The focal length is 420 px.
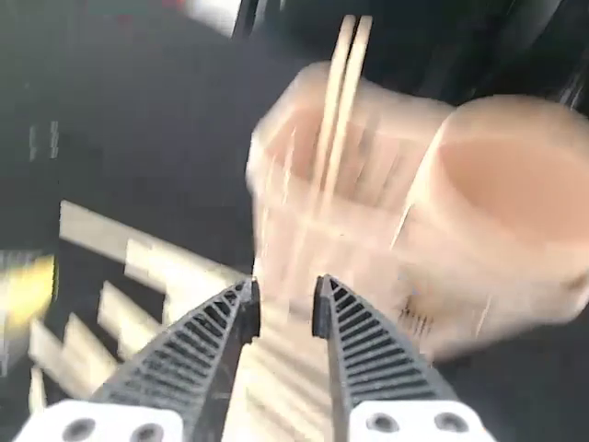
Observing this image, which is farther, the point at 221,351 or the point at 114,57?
the point at 114,57

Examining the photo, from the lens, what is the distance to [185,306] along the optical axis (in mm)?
294

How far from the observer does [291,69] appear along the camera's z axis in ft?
1.298

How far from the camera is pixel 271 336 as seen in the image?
0.288 meters

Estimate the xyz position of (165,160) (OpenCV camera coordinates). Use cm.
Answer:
(-10.2, -4.5, 34.4)

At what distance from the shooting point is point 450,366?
28.8cm

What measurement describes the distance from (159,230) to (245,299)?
21.3 centimetres

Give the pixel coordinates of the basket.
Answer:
(368,193)

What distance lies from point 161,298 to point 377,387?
23.6 cm

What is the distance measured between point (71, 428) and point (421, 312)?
0.751 ft

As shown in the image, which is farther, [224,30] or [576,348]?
[224,30]

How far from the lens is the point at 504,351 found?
29.5 cm

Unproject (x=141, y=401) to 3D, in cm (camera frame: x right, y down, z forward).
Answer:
(-2.9, 3.6, 8.1)

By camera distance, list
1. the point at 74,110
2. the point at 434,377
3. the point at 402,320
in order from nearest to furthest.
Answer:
the point at 434,377 → the point at 402,320 → the point at 74,110

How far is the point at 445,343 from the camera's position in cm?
29.2

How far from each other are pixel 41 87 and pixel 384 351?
392 millimetres

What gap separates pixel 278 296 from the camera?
11.80 inches

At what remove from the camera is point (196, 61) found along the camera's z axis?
393 millimetres
